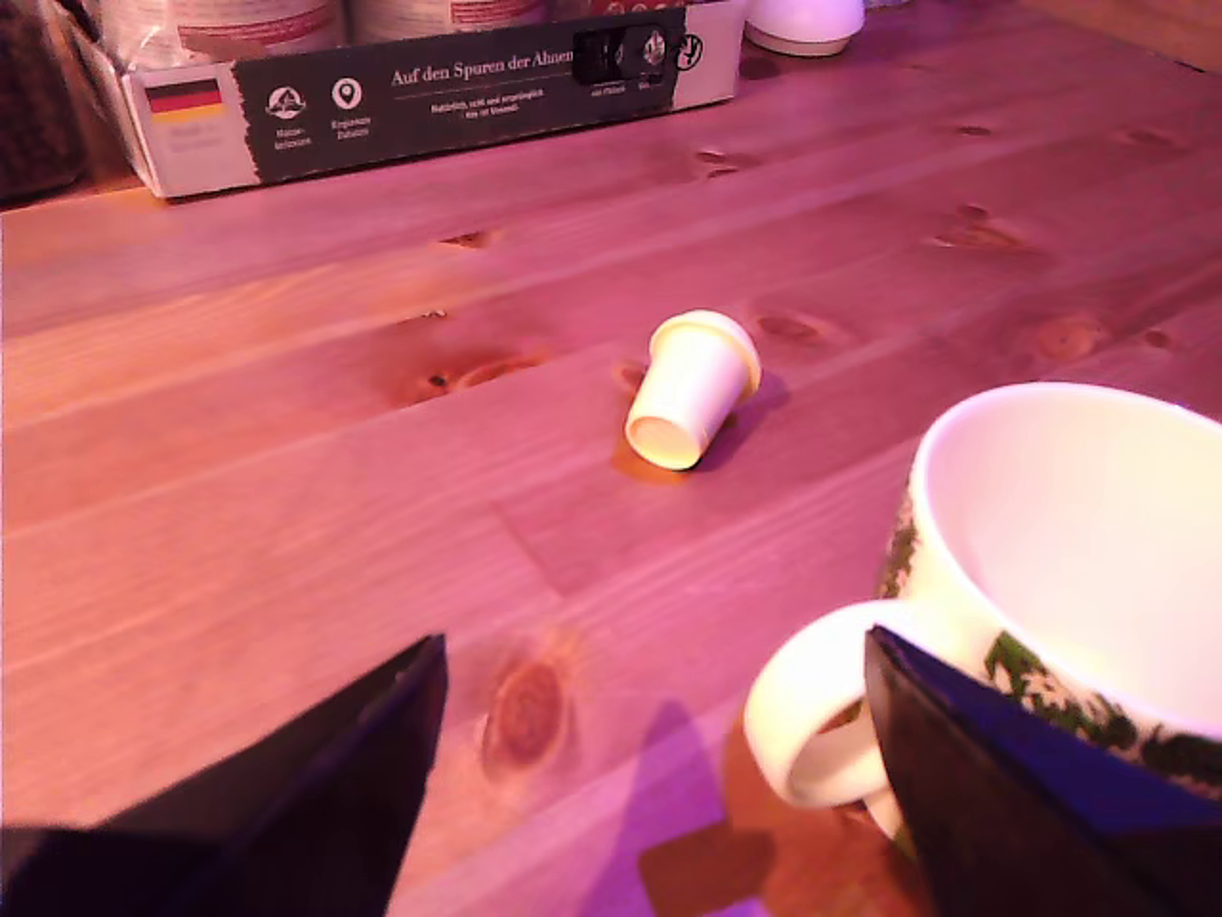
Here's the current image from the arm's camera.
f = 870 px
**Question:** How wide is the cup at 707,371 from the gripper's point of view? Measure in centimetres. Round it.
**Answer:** 3

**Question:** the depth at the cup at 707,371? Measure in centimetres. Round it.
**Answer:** 26

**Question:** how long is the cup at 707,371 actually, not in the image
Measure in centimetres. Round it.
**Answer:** 5

